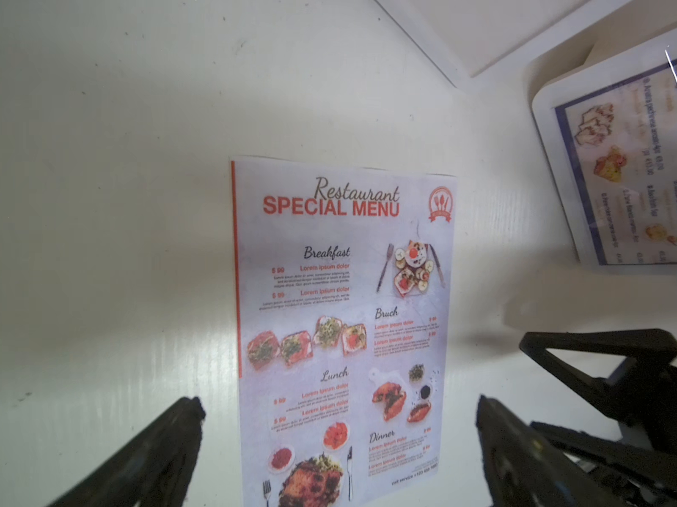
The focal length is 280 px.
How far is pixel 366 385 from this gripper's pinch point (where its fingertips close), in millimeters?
89

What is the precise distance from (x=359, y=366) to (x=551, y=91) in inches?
8.61

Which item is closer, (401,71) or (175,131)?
(175,131)

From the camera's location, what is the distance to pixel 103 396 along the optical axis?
4.85 inches

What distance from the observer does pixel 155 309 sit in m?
0.13

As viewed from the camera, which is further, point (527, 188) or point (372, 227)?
point (527, 188)

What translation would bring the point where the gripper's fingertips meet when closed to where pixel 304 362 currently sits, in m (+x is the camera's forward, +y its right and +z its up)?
(0.064, -0.019, -0.007)

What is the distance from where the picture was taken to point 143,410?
0.13 metres

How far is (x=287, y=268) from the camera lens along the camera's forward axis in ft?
0.49

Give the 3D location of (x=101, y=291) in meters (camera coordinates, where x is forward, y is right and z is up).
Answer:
(0.118, -0.099, -0.015)

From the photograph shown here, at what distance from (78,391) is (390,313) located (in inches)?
6.16

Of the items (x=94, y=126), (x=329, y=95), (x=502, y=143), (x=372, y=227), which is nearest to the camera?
(x=94, y=126)

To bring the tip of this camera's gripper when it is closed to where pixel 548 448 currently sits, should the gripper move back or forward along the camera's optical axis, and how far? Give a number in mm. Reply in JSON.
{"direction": "back", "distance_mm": 25}

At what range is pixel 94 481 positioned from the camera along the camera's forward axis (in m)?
0.06

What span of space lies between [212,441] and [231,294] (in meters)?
0.07

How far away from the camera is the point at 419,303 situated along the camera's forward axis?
0.19 m

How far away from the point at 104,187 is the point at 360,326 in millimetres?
139

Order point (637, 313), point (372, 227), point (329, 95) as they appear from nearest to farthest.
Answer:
point (329, 95), point (372, 227), point (637, 313)

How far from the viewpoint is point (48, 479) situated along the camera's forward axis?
11.9 cm

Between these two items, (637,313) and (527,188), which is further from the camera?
(637,313)

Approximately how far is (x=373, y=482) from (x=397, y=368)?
2.94 inches

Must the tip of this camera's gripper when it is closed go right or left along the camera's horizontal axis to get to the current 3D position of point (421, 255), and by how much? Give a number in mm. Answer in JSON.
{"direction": "right", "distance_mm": 53}

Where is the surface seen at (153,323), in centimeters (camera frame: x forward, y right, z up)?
(12.7, -8.4, -3.0)

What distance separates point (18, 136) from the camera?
0.335 ft

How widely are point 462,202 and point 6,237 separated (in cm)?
22.7

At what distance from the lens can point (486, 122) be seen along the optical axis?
0.634 feet

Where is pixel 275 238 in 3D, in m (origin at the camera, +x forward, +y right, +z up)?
(0.144, -0.032, 0.007)
